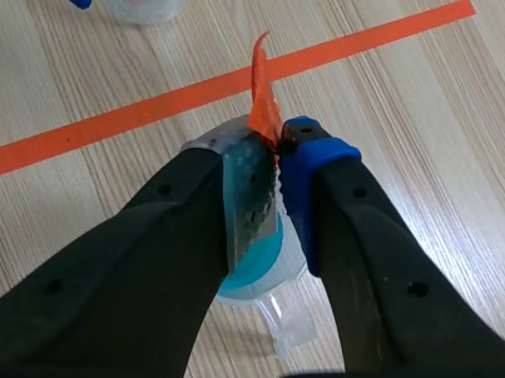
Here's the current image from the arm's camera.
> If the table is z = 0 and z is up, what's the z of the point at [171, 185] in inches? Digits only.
11.9
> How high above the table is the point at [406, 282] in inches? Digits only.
13.3
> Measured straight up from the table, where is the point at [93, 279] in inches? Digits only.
12.8
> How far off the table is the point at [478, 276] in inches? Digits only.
0.0
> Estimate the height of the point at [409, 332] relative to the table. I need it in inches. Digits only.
13.5
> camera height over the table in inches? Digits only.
15.8
